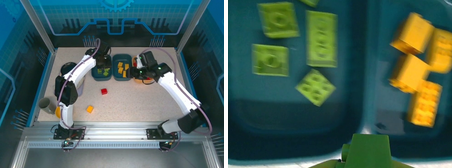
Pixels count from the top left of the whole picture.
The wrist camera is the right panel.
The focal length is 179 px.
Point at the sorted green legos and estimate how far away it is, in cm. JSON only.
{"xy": [321, 39], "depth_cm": 21.6}
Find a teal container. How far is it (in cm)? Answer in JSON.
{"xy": [282, 132], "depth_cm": 22.3}
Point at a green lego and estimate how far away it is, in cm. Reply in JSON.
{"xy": [367, 153], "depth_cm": 8.1}
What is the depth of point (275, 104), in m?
0.219
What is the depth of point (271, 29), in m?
0.193
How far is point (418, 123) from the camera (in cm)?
25.6
